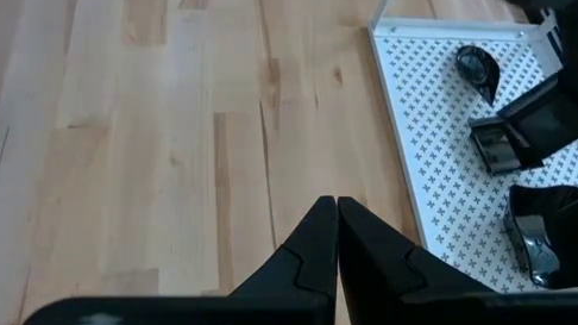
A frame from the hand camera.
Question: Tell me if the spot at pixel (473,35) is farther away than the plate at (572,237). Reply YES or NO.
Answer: YES

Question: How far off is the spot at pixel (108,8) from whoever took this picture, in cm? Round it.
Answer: approximately 39 centimeters

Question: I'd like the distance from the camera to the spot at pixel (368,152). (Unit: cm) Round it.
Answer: approximately 36 centimeters

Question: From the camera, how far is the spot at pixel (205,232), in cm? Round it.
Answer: approximately 31 centimeters

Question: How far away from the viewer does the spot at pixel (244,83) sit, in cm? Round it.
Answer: approximately 38 centimeters

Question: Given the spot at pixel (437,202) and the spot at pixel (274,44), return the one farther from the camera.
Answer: the spot at pixel (274,44)

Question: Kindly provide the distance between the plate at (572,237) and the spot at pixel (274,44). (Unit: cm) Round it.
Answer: approximately 34 centimeters

